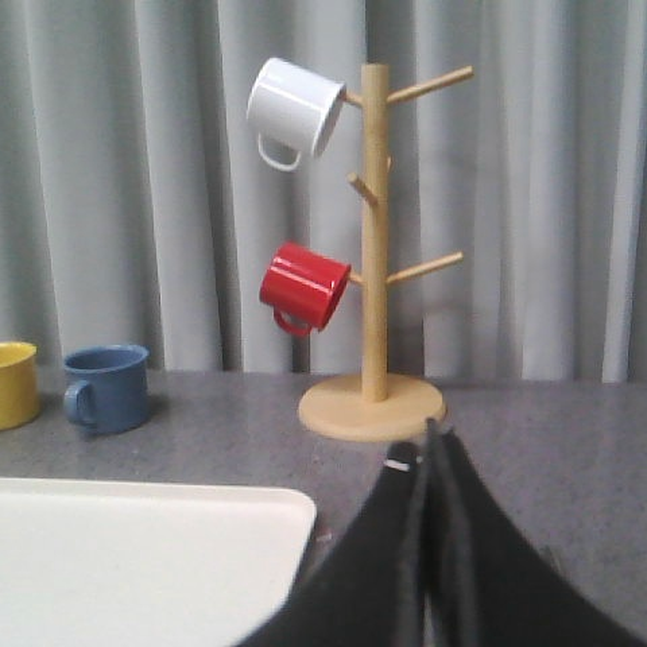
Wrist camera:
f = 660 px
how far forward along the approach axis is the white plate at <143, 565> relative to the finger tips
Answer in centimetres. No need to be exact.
25
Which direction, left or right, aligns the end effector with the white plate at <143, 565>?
left
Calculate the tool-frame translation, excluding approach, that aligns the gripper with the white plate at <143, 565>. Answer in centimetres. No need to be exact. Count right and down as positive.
[-18, 24]
